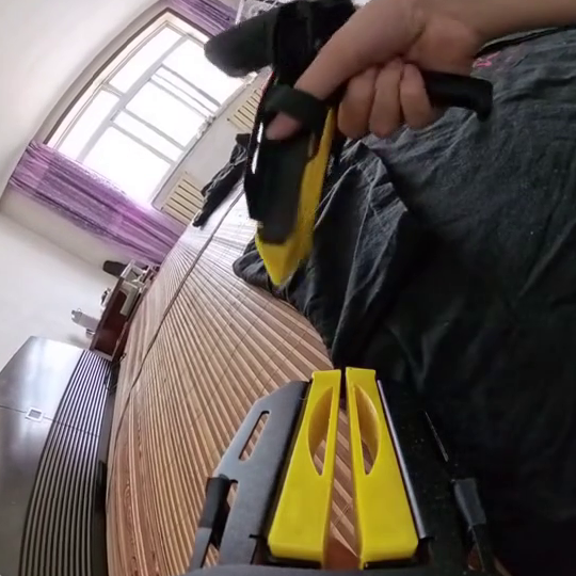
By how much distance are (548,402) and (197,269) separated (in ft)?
2.92

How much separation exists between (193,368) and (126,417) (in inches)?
22.24

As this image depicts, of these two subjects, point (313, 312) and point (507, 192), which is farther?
point (313, 312)

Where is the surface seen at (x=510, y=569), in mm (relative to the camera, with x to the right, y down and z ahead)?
(111, 135, 76)

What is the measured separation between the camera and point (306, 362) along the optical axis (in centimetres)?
29.9

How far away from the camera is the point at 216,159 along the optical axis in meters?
5.23

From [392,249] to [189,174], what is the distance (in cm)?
566.8

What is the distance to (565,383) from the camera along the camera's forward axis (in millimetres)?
110

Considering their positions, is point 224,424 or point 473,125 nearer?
point 473,125

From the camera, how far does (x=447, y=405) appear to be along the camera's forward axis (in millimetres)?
164

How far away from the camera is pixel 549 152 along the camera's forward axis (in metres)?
0.19

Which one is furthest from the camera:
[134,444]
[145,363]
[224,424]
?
[145,363]

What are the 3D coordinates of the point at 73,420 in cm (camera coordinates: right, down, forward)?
(-131.0, 66.7, 143.2)

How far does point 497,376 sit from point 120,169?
19.584 ft

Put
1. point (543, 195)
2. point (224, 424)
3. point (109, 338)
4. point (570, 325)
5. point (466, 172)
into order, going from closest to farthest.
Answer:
point (570, 325), point (543, 195), point (466, 172), point (224, 424), point (109, 338)

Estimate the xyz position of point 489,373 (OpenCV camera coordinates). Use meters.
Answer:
(0.123, 0.047, 0.151)

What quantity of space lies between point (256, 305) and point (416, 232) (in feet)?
0.90

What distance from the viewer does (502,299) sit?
168 millimetres

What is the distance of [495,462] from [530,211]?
0.605ft

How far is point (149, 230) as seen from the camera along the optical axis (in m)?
5.07

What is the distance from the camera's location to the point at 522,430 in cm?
11.7

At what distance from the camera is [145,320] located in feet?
5.03

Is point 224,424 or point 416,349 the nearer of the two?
point 416,349
